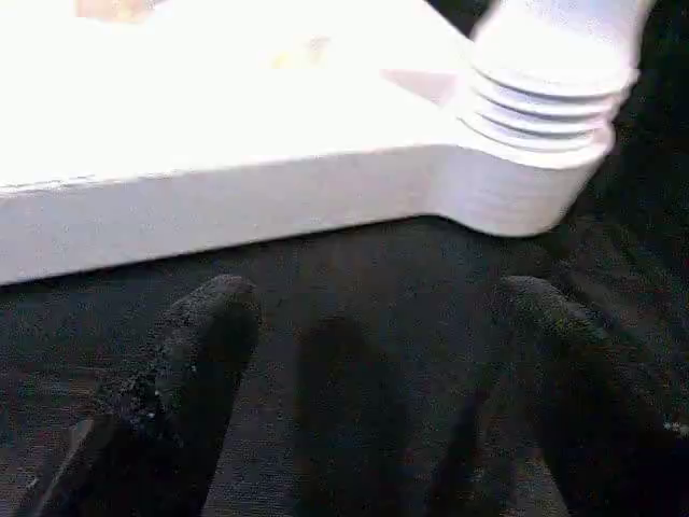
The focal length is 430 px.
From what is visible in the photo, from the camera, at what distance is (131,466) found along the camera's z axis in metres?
0.060

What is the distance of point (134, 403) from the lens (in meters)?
0.063

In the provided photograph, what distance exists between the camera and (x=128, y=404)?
0.062m

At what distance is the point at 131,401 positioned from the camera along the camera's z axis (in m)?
0.063

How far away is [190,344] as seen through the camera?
7.4 cm

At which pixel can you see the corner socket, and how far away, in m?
(537, 162), 0.174 m
